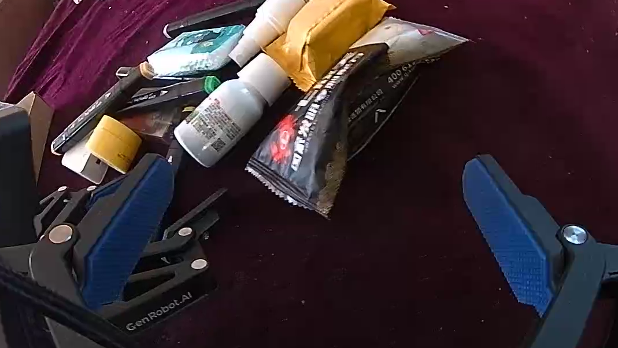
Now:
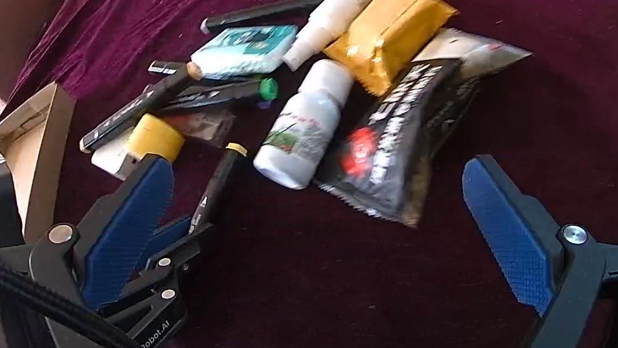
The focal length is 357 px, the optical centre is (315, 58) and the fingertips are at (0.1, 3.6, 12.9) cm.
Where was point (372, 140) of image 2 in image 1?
[293, 127]
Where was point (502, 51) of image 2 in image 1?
[436, 36]
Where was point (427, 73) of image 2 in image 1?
[350, 61]
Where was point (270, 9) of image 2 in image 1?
[225, 10]
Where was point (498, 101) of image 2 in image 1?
[439, 88]
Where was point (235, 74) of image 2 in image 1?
[186, 74]
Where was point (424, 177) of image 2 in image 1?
[339, 166]
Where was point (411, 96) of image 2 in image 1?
[330, 83]
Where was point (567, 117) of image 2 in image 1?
[516, 102]
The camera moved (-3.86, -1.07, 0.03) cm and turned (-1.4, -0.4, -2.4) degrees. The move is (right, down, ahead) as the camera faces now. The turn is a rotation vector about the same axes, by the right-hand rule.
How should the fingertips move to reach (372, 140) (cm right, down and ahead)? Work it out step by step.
Match in image 1: (293, 127)
Lens distortion: small
Without the rotation = (293, 127) rotated by (1.4, 0.4, 2.4) degrees = (293, 117)
Shift in x = 293 - 372 = -79 px
Pixels from centre = 293 - 315 = -22 px
Depth = (focal length * move right - pixels from centre * move ahead) / shift = (357 * (-3.86) - (-22) * 0.03) / (-79) = (-1378.02 - (-0.66)) / (-79) = -1377.36 / (-79) = 17.4 cm
Right of the camera = (x - centre x) * depth / focal length = (372 - 315) * 17.4 / 357 = 2.8 cm
Down from the camera = (y - centre y) * depth / focal length = (140 - 58) * 17.4 / 357 = 4.0 cm
From the fingertips = (right, down, depth) - fingertips = (2.8, 4.0, 17.4) - (0.1, 3.6, 12.9) = (2.7, 0.4, 4.5) cm
Between the fingers? no
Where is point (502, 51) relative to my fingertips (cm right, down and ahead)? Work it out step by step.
Match in image 1: (436, 36)
Lens distortion: too large to triangulate
Estimated depth ~ 17.5 cm
Right of the camera ~ 10.2 cm
Down from the camera ~ -0.4 cm
From the fingertips = (right, down, depth) - fingertips = (10.2, -0.4, 17.5) - (0.1, 3.6, 12.9) = (10.1, -4.0, 4.6) cm
Between the fingers? no
